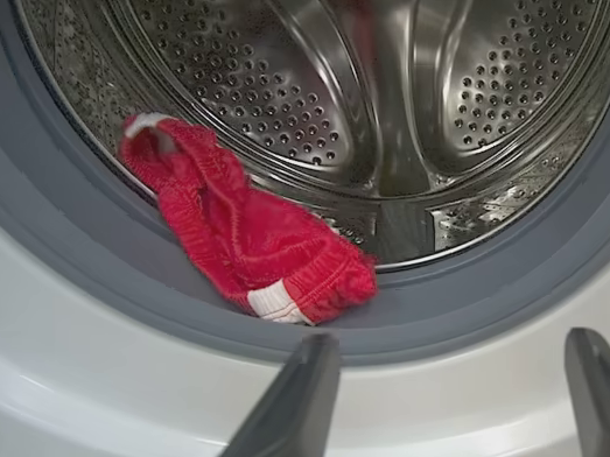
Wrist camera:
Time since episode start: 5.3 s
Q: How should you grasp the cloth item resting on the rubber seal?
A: Pinch a fold and lift gently.
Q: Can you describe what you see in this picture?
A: A crumpled red cloth item with white patches lies on the grey rubber seal at the opening of a washing machine, with the metal drum behind it and two dark gripper fingers in front.
Q: Which object lies further away from the lens, point (440, 29) or point (197, 86)?
A: point (197, 86)
Q: Order point (74, 224) and the drum at (481, 18) by distance to the camera: which is closest?
A: point (74, 224)
Q: Point (268, 27) and point (13, 197): distance in inches?
A: approx. 14.6 inches
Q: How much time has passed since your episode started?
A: 5.3 s
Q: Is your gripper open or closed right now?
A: Your gripper is open, with its two fingers spread apart.
